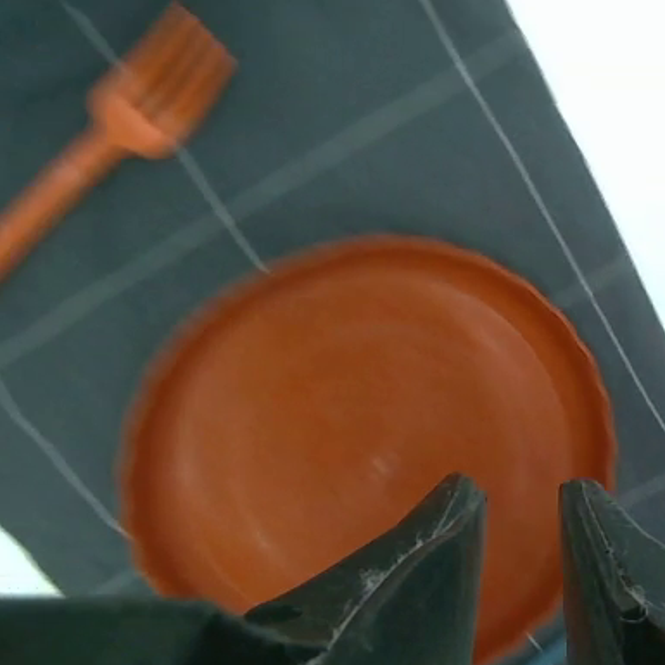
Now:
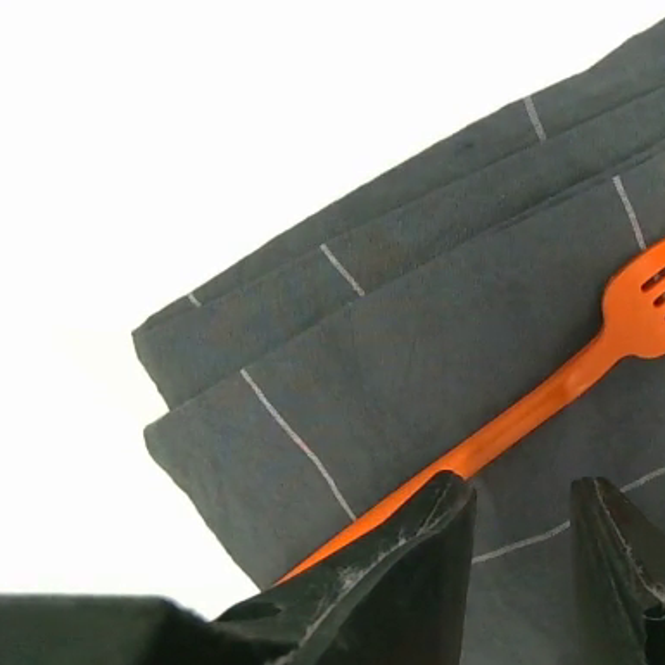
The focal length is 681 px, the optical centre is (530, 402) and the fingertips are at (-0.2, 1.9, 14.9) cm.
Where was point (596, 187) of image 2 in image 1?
[48, 9]
